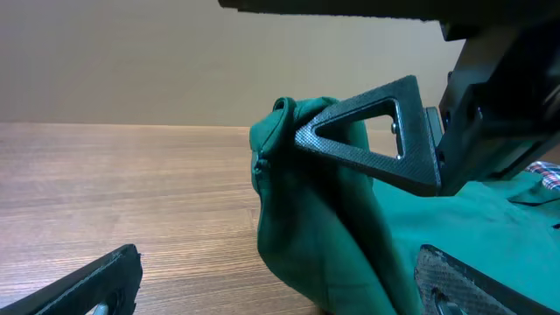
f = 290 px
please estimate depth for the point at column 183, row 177 Depth: 43.0 centimetres.
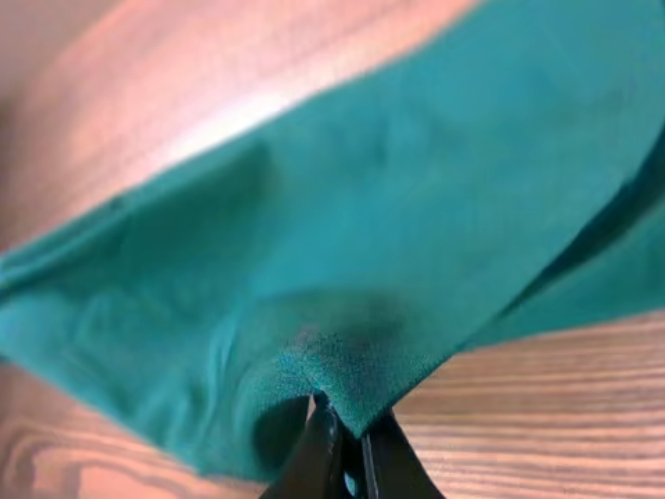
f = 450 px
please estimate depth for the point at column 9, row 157 Depth: 81.1 centimetres.
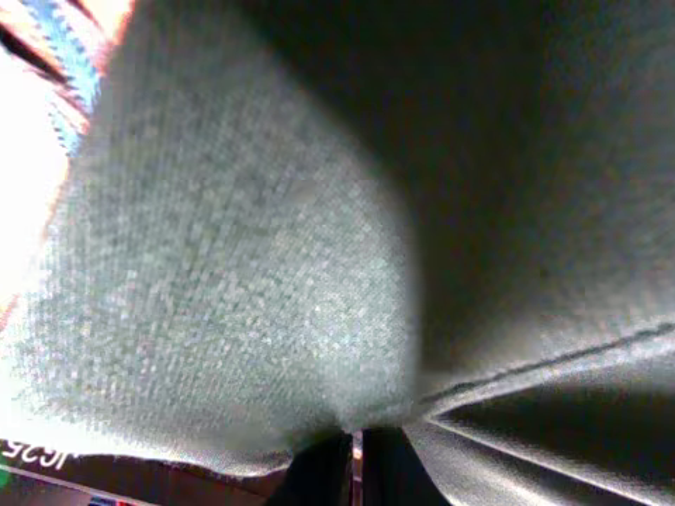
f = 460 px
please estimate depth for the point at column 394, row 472 Depth: 6.2 centimetres.
